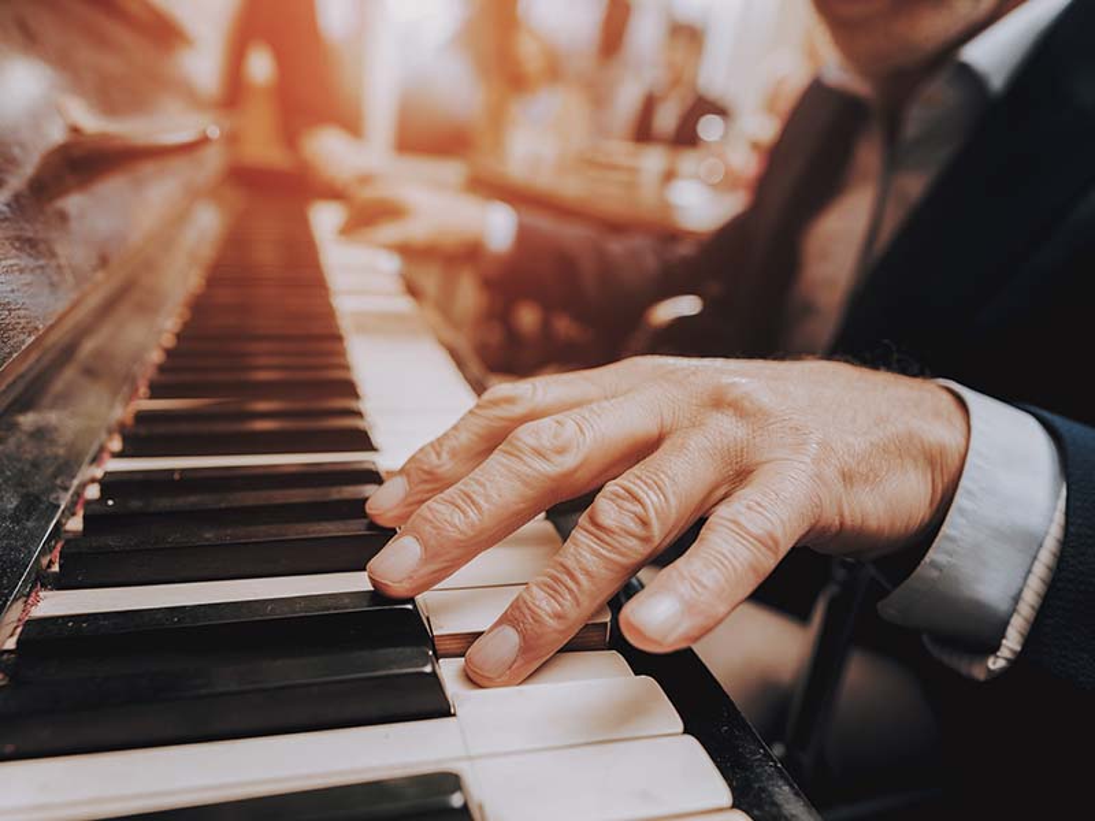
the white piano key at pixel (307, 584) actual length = 13.5 centimeters
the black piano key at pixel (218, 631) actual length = 9.6 centimeters
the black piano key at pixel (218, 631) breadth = 1.2 centimeters
